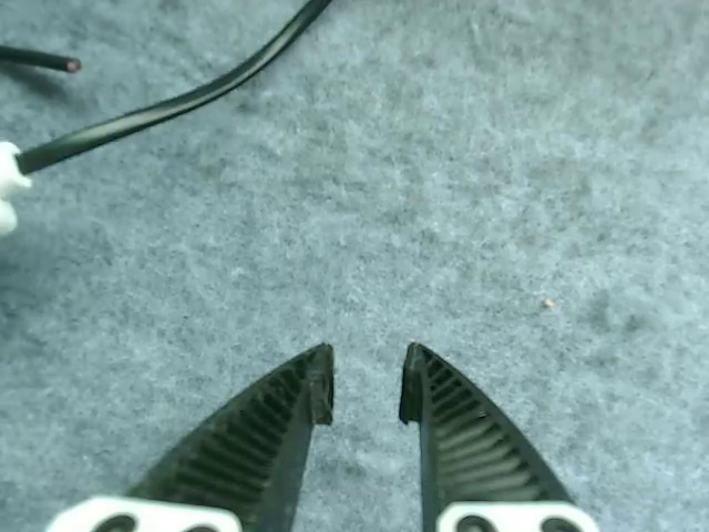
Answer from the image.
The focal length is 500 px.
### How far does the camera sit from point (63, 461)? Tell me briefly.
Maybe 14.1cm.

### How much distance separates the camera from point (516, 193)? Tell me briefly.
Somewhere near 16.1cm.

### How far is point (520, 256) from me, looking through this camera? Tell me briefly.
Maybe 16.0cm.

### Tell me how far it is between point (520, 256) and point (516, 193). Tell me briefly.
~2.0cm

### What is the depth value of point (52, 394)? Tell me briefly.
I'd estimate 14.2cm.

